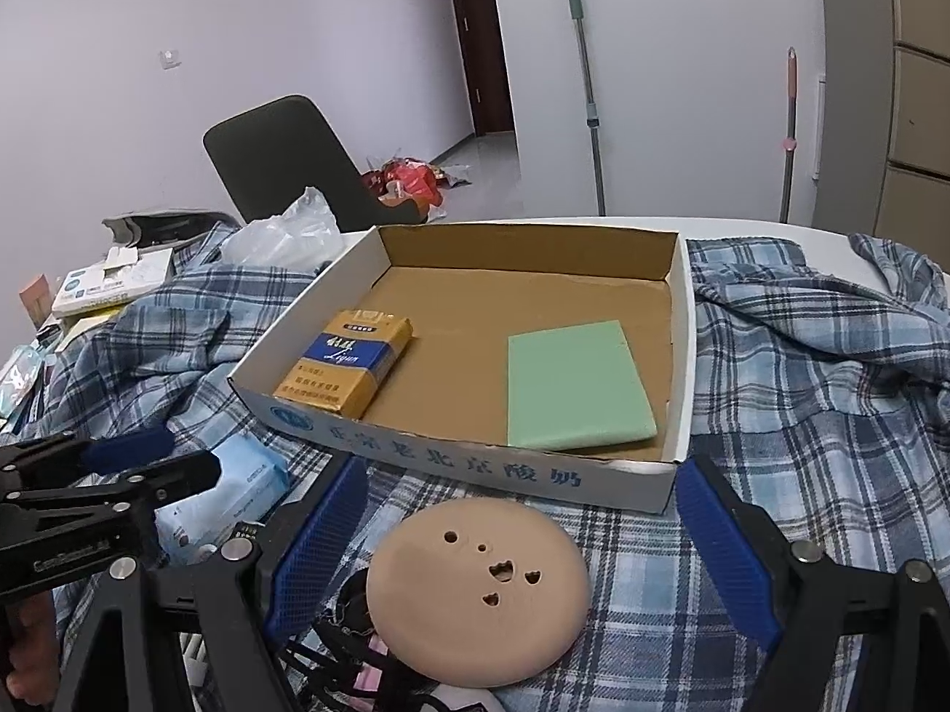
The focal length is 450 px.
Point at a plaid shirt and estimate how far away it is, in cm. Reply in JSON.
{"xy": [852, 410], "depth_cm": 18.9}
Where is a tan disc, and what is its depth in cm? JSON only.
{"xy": [476, 588], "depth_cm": 14.0}
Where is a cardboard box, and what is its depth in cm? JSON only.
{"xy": [468, 286], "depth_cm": 32.8}
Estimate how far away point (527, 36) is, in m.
1.085
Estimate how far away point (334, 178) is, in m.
0.908
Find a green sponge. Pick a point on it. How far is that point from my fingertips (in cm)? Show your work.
Where the fingertips would meet: at (521, 459), depth ≈ 12.9 cm
Green sponge: at (574, 384), depth ≈ 23.0 cm
Forward = object depth - fingertip depth = 23.0 - 12.9 = 10.1 cm
Right of the fingertips ≈ 2.8 cm
Down from the fingertips ≈ -1.2 cm
Straight-line distance = √(forward² + right² + down²) = √(10.1² + 2.8² + (-1.2)²) = 10.5 cm
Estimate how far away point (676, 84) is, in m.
1.056
